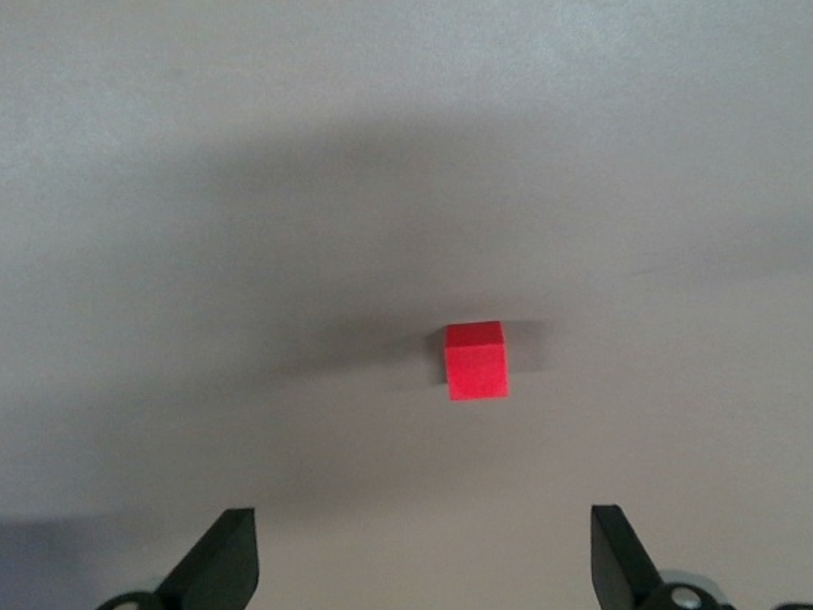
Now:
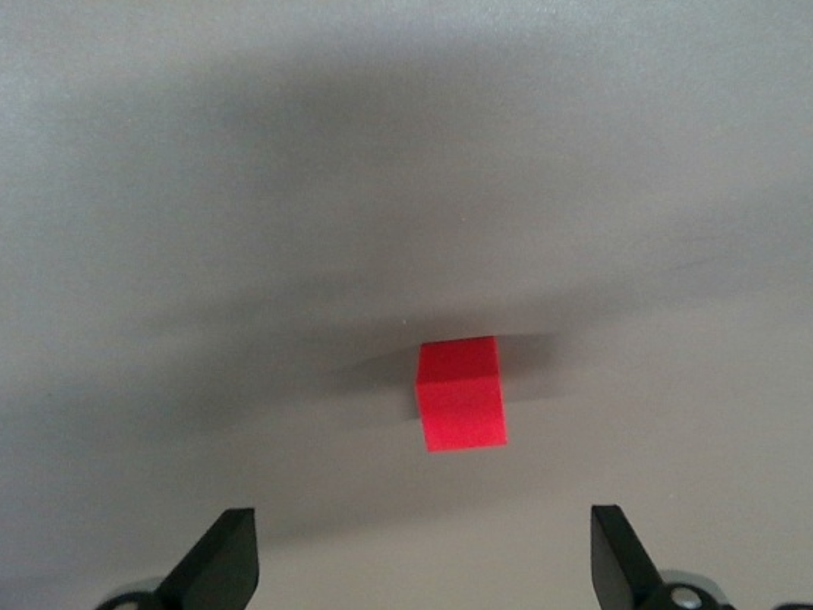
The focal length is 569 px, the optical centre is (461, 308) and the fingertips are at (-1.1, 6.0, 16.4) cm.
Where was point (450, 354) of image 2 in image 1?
[468, 330]
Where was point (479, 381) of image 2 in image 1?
[490, 347]
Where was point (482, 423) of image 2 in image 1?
[492, 377]
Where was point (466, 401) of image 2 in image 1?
[480, 360]
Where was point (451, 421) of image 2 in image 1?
[469, 375]
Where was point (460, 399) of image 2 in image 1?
[476, 359]
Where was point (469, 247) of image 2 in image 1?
[483, 253]
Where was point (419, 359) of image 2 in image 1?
[445, 334]
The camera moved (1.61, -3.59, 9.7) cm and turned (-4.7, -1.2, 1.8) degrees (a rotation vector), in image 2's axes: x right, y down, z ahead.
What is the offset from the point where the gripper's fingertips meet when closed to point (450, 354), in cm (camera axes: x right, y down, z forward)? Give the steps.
In image 1: (468, 330)
Lens distortion: small
Without the rotation = (468, 330) rotated by (4.7, 1.2, -1.8) degrees = (480, 283)
Disparity in y = 283 - 354 = -71 px
Pixels from centre = 283 - 308 = -25 px
Depth = (focal length · move down - pixels from centre · move ahead) / disparity = (569 · (-3.59) - (-25) · 9.7) / (-71) = (-2042.71 - (-242.5)) / (-71) = -1800.21 / (-71) = 25.4 cm
Right of the camera = (x - centre x) · depth / focal length = (450 - 461) · 25.4 / 569 = -0.5 cm
Down from the camera = (y - centre y) · depth / focal length = (354 - 308) · 25.4 / 569 = 2.1 cm
Offset = (right, down, depth) - fingertips = (-0.5, 2.1, 25.4) - (-1.1, 6.0, 16.4) = (0.6, -3.9, 9.0) cm
Between the fingers? no
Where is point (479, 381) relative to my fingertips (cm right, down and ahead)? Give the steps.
In image 1: (490, 347)
Lens distortion: small
Without the rotation = (490, 347) rotated by (4.7, 1.2, -1.8) degrees = (502, 299)
Disparity in y = 299 - 381 = -82 px
Pixels from centre = 299 - 308 = -9 px
Depth = (focal length · move down - pixels from centre · move ahead) / disparity = (569 · (-3.59) - (-9) · 9.7) / (-82) = (-2042.71 - (-87.3)) / (-82) = -1955.41 / (-82) = 23.8 cm
Right of the camera = (x - centre x) · depth / focal length = (479 - 461) · 23.8 / 569 = 0.8 cm
Down from the camera = (y - centre y) · depth / focal length = (381 - 308) · 23.8 / 569 = 3.1 cm
Offset = (right, down, depth) - fingertips = (0.8, 3.1, 23.8) - (-1.1, 6.0, 16.4) = (1.9, -2.9, 7.4) cm
Between the fingers? no
